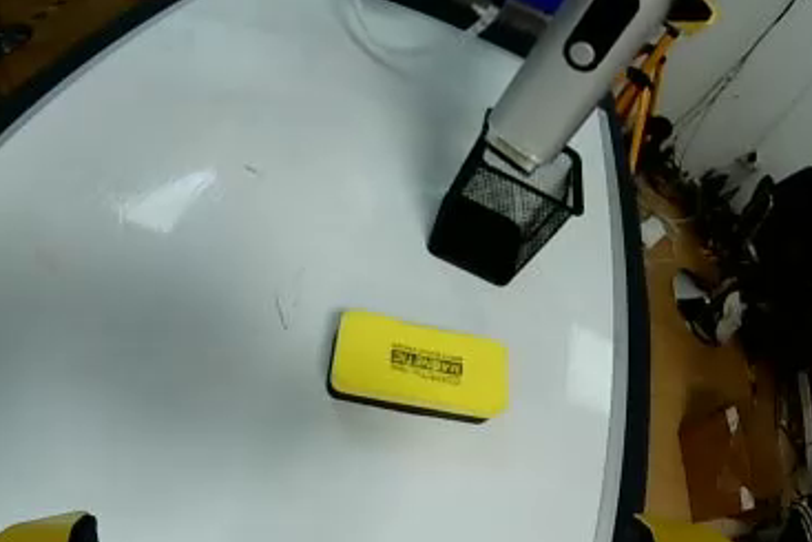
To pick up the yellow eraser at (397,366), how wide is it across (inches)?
2.1in
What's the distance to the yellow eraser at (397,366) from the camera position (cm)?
27.3cm
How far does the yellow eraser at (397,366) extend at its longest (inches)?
4.2in
